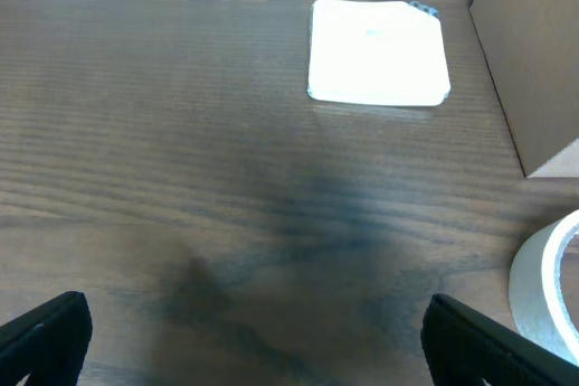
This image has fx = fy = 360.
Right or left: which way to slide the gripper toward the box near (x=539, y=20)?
Looks like right.
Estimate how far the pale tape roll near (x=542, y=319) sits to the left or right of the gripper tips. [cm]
From here, 11.5 cm to the right.
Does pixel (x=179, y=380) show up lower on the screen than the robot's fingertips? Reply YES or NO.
YES.
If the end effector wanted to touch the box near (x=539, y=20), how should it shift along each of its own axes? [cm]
Go 14.5 cm to the right, 6.7 cm up and 13.0 cm forward.
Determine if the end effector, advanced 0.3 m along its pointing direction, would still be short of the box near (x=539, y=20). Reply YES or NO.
NO.
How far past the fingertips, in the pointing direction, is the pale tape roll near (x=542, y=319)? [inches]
1.3 in forward.
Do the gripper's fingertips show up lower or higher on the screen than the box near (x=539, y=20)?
The gripper's fingertips are lower in the frame.
